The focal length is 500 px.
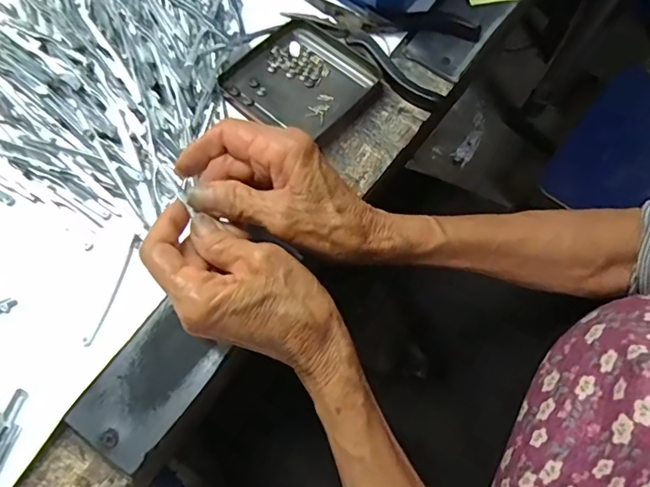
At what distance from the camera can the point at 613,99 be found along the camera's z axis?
1.130 m

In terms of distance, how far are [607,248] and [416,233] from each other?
0.417ft

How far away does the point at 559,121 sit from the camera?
3.754 feet

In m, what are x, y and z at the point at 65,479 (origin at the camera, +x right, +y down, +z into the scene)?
(-0.148, 0.135, 0.286)

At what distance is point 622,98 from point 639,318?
3.399 ft

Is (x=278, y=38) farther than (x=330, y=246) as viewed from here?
Yes

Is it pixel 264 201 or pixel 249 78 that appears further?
pixel 249 78

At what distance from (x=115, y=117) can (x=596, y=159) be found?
1.125m

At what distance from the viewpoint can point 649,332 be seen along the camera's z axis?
27.8 centimetres

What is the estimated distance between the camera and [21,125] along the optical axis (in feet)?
1.224

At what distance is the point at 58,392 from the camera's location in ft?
0.979

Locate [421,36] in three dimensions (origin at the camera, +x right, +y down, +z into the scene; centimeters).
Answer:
(8.1, -17.3, 41.9)

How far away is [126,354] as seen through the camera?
305mm

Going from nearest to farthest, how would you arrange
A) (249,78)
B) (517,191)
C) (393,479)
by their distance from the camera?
(393,479), (249,78), (517,191)

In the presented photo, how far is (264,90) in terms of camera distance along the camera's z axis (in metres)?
0.396

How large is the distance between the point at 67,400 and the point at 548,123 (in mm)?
1147

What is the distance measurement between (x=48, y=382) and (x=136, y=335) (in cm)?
5.8

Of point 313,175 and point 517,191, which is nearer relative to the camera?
point 313,175

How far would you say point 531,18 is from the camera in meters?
1.293

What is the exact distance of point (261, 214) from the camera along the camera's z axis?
0.266 meters

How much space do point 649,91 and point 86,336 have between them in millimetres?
1254

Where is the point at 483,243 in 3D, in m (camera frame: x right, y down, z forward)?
(0.097, 0.000, 0.306)

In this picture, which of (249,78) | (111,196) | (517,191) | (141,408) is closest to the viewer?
(141,408)
